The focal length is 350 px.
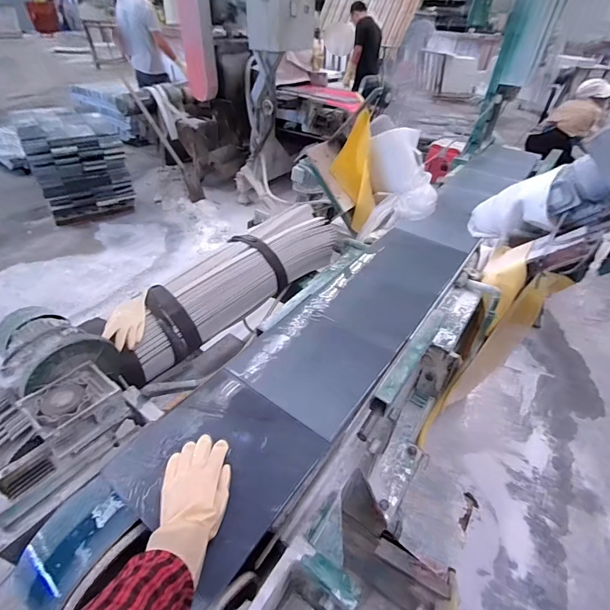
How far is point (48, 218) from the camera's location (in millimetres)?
2140

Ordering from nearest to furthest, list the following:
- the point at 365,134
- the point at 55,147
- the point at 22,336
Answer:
the point at 22,336 < the point at 365,134 < the point at 55,147

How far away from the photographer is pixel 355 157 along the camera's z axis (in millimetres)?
1453

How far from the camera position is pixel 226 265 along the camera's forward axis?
1174mm

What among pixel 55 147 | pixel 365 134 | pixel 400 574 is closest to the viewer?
pixel 400 574

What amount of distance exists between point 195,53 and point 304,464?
2536mm

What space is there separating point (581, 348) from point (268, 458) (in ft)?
7.325

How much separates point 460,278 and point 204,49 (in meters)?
2.136

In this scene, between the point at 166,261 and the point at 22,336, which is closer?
the point at 22,336

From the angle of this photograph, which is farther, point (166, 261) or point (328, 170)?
point (166, 261)

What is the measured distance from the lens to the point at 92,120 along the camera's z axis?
2.279m

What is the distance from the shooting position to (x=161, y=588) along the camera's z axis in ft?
1.216

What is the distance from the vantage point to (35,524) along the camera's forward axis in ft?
1.953

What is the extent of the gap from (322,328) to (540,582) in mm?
1153

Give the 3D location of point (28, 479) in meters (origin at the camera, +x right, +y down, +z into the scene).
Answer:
(-0.523, 0.330, 0.667)

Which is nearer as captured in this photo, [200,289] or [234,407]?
[234,407]

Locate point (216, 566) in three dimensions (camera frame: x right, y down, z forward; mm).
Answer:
(-134, 395, 530)

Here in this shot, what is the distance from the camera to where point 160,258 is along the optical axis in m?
2.300

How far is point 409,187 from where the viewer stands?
4.710 ft

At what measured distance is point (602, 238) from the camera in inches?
38.76

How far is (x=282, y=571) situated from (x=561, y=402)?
5.741 feet

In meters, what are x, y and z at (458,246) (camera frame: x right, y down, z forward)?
(0.564, -0.216, 1.294)

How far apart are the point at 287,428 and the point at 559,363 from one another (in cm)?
185.8
